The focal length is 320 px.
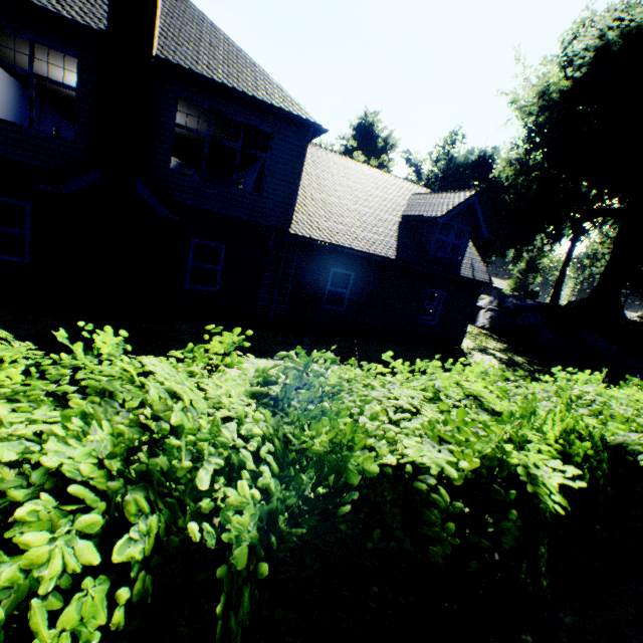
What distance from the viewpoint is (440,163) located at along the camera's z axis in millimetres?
57844

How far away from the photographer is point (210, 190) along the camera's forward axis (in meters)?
9.97

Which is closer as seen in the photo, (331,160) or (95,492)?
(95,492)

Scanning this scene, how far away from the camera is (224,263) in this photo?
1078 cm

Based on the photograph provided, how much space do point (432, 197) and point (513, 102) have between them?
26350mm

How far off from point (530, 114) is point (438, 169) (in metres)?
32.9

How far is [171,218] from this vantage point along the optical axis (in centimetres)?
896

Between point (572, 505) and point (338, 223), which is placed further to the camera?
point (338, 223)

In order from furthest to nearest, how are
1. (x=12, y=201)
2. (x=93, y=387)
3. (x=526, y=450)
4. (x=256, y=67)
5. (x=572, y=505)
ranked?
(x=256, y=67), (x=12, y=201), (x=572, y=505), (x=526, y=450), (x=93, y=387)

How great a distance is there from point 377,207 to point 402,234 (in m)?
1.77

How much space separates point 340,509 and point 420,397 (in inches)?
72.5

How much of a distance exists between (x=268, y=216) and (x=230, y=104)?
3287 mm

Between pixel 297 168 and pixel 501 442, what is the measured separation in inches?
411

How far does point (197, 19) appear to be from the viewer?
10820 millimetres

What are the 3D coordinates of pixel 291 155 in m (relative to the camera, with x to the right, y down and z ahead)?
(-0.97, -5.47, 10.57)

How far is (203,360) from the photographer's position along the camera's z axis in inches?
129

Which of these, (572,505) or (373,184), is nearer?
(572,505)

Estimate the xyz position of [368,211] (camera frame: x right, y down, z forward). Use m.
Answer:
(2.07, -4.87, 14.22)

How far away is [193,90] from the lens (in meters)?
9.06

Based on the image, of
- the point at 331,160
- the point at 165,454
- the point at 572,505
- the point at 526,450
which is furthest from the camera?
the point at 331,160

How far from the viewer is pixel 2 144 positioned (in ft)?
26.0

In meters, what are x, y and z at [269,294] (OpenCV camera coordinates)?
(-1.89, -0.97, 11.72)

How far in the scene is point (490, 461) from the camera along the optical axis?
252 centimetres
